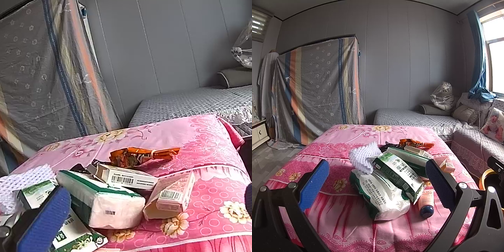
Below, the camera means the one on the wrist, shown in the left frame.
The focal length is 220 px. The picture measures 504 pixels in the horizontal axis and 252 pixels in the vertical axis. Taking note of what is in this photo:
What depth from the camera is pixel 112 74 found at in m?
2.094

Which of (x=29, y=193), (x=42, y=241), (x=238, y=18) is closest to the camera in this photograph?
(x=42, y=241)

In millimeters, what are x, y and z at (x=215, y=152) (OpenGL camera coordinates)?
(196, -58, -443)

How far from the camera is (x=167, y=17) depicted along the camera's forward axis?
1866 millimetres

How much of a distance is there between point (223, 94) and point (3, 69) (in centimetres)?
190.1

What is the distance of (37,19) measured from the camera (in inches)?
59.97

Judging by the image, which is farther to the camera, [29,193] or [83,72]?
[83,72]

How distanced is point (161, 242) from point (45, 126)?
1.692m

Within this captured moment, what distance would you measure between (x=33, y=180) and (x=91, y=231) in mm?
167

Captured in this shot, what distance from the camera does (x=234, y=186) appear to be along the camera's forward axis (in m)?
0.320

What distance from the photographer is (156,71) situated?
2.036 metres

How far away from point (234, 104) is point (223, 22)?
111.4 centimetres

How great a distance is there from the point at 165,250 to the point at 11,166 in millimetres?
2084

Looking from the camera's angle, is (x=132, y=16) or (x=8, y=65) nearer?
(x=8, y=65)

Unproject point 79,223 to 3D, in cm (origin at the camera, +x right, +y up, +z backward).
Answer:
(-6.7, -13.4, -27.4)

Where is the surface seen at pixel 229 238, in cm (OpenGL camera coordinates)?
(12.1, -13.8, -21.6)

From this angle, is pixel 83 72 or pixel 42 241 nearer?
pixel 42 241

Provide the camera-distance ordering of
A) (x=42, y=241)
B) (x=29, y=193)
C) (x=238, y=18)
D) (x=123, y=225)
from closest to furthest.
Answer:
(x=42, y=241), (x=123, y=225), (x=29, y=193), (x=238, y=18)

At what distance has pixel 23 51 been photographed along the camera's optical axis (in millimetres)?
1617

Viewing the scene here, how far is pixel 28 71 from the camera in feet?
5.436

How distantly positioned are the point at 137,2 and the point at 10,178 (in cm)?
201.1

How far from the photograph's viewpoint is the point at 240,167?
15.59 inches

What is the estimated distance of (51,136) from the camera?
1.778 metres
